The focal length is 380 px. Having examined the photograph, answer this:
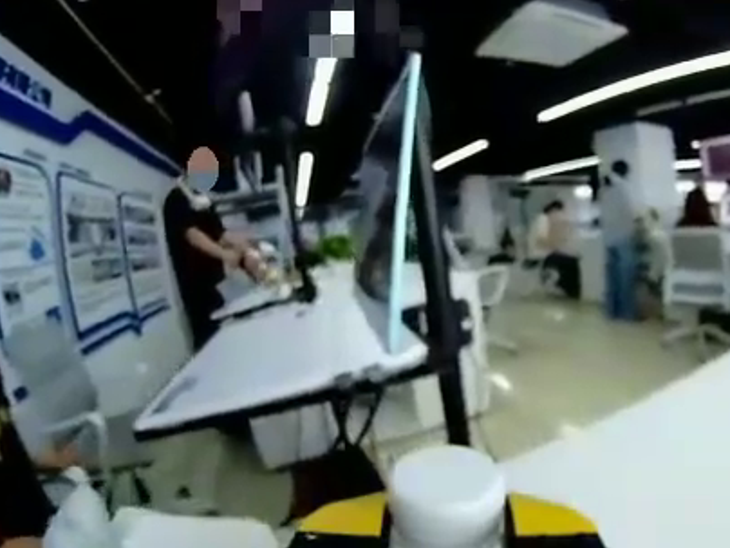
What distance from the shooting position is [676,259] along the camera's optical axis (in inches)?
76.89

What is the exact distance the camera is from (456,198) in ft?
15.679

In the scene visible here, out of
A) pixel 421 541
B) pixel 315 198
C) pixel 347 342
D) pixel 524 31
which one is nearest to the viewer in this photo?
pixel 421 541

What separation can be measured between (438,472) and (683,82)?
539.8cm

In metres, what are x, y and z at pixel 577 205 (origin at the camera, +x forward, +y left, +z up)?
(3.934, -2.411, 0.875)

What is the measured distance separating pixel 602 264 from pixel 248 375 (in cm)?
388.0

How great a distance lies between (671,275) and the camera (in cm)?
201.2

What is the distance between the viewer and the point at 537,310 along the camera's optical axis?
3836 mm

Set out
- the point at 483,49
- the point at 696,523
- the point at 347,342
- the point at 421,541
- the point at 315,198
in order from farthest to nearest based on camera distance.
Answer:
the point at 315,198
the point at 483,49
the point at 347,342
the point at 696,523
the point at 421,541

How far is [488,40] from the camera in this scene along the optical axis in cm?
256.7

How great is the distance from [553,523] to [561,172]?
5.147 meters

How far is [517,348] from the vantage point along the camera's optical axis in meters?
2.812

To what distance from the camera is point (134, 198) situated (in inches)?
133.85

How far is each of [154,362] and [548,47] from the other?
4.420 m

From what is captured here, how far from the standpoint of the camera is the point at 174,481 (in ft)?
5.429

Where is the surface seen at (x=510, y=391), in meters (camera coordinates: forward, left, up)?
(2.110, -0.866, -0.703)

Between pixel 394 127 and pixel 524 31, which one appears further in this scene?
pixel 524 31

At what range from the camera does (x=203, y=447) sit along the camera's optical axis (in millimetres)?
2070

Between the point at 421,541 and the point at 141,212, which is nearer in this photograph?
the point at 421,541

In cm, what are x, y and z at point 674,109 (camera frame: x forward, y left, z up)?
(340.4, -374.6, 234.3)

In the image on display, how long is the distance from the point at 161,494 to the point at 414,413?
4.663ft

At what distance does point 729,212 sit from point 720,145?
0.560 m

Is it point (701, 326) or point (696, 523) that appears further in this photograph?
point (701, 326)
